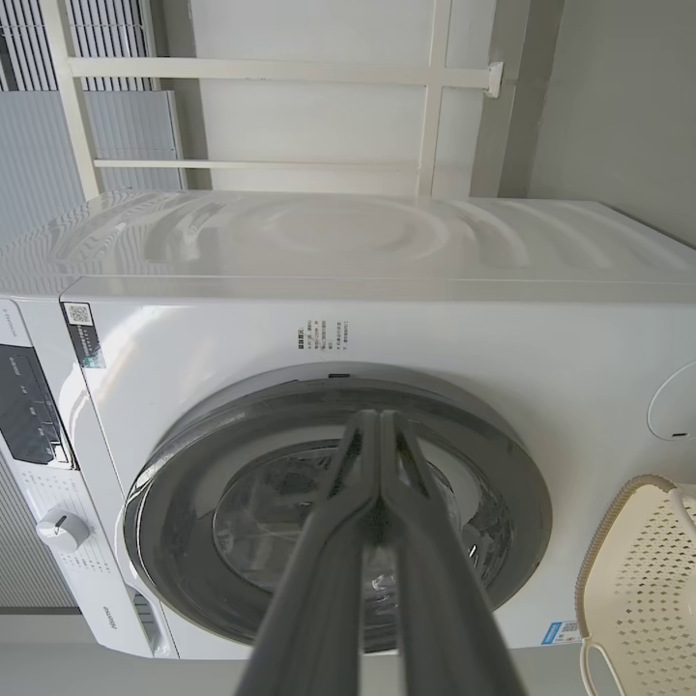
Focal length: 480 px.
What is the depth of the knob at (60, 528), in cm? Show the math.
Actual span ≈ 5.1 cm
Endpoints: (46, 514), (79, 547)
Apparent span = √((79 - 46)² + (547 - 514)²) = 47 px
Distance = focal length × actual span / apparent span = 480 × 5.1 / 47 = 52.1 cm
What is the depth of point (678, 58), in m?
0.607
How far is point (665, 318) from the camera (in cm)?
42.5
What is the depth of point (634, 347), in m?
0.439
